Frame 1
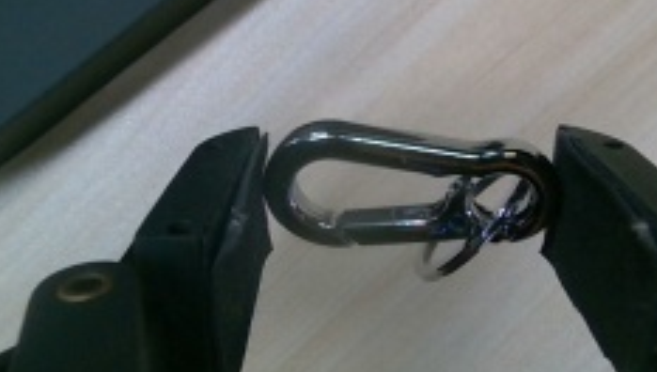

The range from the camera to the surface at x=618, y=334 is 8.2 centimeters.
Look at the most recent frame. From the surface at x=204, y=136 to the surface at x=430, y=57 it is 6.6 centimeters.
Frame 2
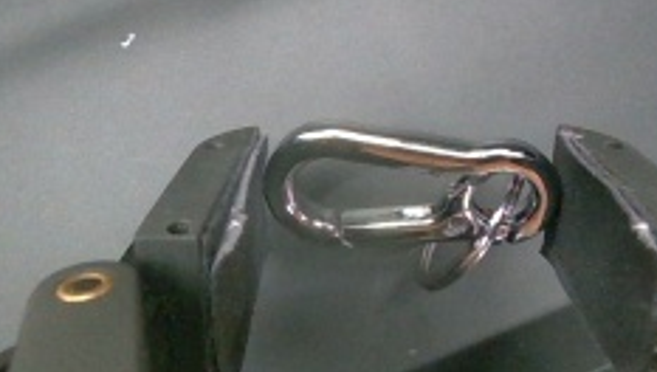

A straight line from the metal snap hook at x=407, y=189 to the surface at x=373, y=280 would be 2.4 centimeters long.
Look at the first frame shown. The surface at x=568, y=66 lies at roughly 17.2 centimeters from the camera.
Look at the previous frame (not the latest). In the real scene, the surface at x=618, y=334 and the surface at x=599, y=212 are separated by 1.6 centimeters, point to point.
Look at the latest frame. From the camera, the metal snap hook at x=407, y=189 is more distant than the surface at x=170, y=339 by 4.2 centimeters.
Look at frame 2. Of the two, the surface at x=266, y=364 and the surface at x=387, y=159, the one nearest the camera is the surface at x=387, y=159.
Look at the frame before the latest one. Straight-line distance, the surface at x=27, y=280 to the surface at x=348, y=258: 8.6 centimeters.
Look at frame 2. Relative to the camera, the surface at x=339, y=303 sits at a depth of 13.2 centimeters.
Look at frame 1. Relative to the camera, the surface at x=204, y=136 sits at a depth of 16.7 centimeters.
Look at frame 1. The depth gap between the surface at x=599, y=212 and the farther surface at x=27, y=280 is 8.2 centimeters.
